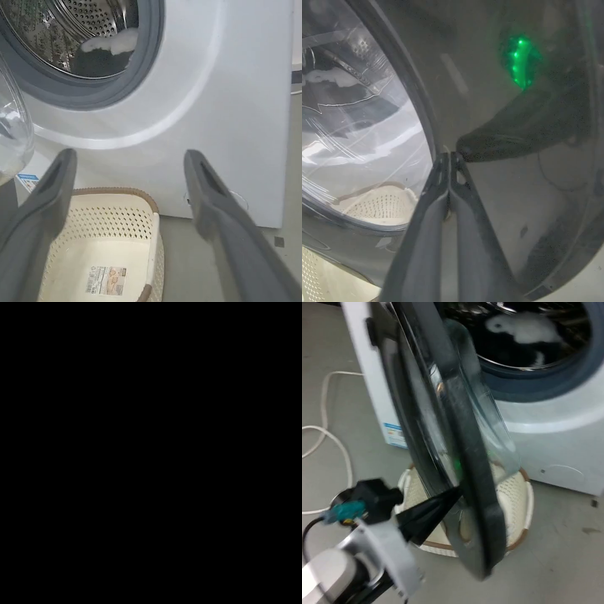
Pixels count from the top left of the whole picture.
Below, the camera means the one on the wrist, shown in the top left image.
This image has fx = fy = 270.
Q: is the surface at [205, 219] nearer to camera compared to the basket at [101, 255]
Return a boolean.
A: true
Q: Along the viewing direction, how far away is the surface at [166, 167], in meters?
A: Somewhere near 0.490 meters.
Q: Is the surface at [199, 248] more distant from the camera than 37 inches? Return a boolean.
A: false
